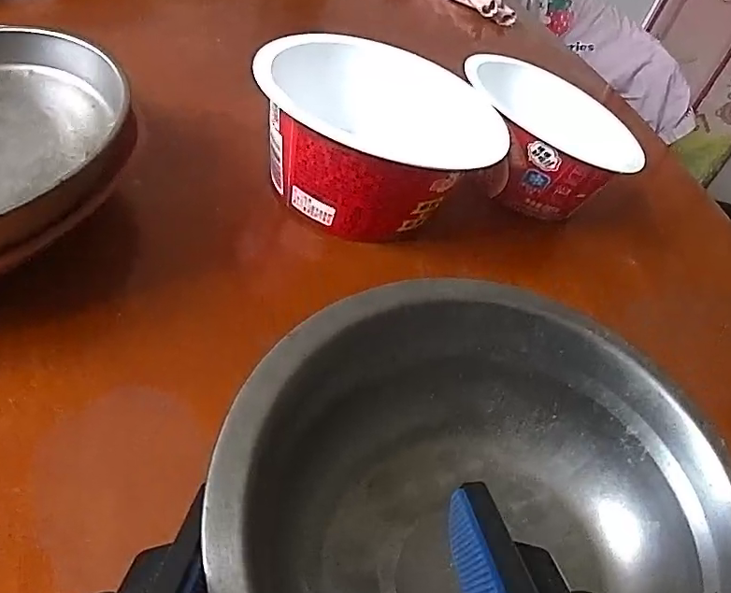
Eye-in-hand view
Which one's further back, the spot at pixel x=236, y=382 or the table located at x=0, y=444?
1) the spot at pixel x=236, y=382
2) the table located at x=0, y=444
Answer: 1)
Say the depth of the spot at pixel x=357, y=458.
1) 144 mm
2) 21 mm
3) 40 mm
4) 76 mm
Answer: 1)
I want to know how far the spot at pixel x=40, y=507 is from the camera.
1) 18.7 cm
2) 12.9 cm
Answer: 2)
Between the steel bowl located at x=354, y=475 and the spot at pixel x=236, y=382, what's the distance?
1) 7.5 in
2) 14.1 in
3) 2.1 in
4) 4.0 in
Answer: 3)
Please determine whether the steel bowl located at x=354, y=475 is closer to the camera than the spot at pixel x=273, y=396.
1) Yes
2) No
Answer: 2)
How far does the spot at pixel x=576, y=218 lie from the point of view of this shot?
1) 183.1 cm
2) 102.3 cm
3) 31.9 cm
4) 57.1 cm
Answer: 3)
